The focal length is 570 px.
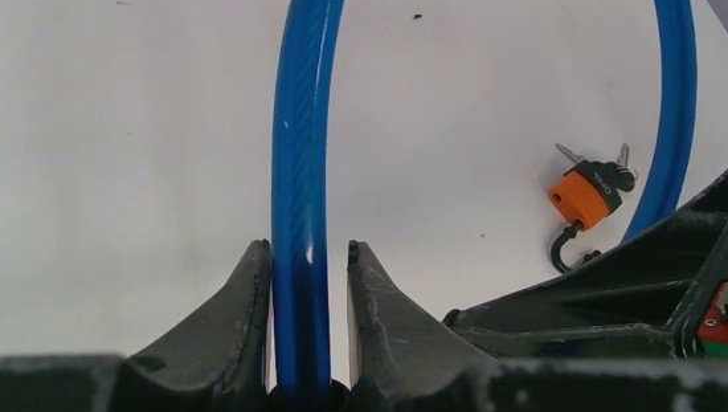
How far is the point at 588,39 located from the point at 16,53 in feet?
1.67

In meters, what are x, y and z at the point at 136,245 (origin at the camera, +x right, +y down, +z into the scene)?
(-0.138, 0.024, 0.337)

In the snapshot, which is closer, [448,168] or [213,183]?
[213,183]

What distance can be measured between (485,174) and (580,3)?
270mm

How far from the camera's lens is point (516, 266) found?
427 millimetres

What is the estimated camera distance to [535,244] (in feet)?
1.45

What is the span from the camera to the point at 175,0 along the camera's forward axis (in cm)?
42.5

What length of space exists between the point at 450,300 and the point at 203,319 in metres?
0.32

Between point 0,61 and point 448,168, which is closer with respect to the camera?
point 0,61

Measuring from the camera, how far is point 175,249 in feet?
1.13

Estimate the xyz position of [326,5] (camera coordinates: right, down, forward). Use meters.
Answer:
(-0.008, -0.041, 0.115)

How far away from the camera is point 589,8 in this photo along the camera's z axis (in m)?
0.60

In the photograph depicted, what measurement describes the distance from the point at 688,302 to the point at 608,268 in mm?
46

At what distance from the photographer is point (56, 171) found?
0.34 meters

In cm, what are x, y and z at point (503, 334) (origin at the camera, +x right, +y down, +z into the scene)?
(4.3, 4.0, 18.3)

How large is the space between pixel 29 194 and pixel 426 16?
358 mm

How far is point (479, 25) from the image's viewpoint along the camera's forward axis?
53.1 centimetres

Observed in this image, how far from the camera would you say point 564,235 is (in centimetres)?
44.7

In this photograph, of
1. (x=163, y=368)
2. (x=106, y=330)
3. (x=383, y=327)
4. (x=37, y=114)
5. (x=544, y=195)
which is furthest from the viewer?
(x=544, y=195)

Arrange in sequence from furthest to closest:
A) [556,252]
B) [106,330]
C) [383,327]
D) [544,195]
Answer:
1. [544,195]
2. [556,252]
3. [106,330]
4. [383,327]

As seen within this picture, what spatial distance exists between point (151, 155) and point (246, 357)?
312mm

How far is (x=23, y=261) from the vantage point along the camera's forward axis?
1.016ft

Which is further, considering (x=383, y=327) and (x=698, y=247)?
(x=698, y=247)
